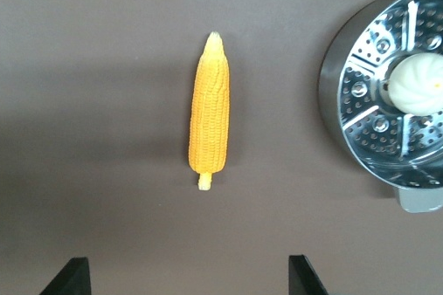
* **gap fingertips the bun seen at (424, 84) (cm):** 37.8
